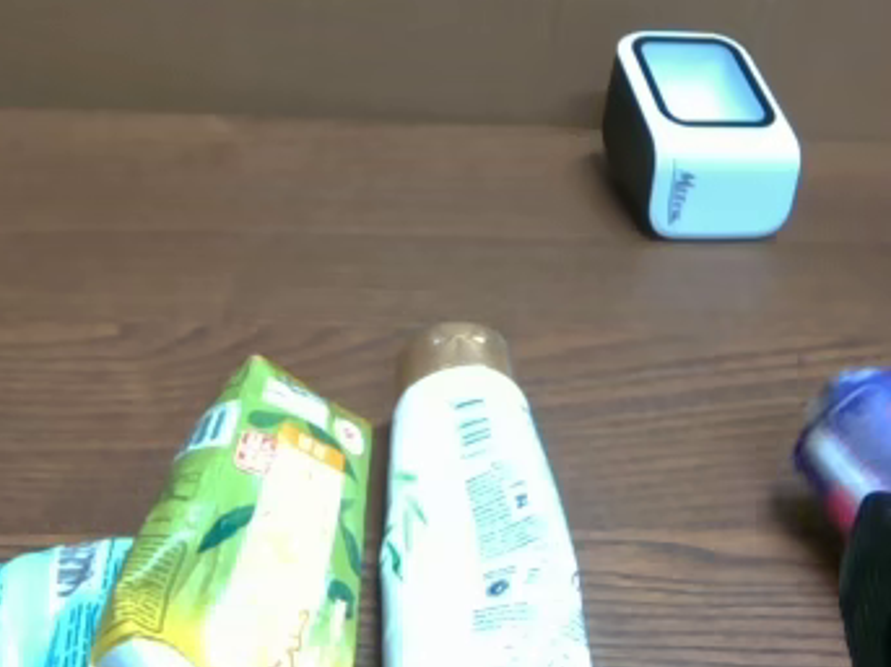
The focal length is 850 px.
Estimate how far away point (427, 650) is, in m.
0.231
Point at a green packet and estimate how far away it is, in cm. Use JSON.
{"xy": [229, 626], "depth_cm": 22.3}
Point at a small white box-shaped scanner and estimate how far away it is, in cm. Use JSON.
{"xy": [697, 133], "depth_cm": 47.9}
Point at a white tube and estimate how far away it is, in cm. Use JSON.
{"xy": [481, 606], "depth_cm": 23.6}
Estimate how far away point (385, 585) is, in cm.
26.1
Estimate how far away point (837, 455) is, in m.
0.296
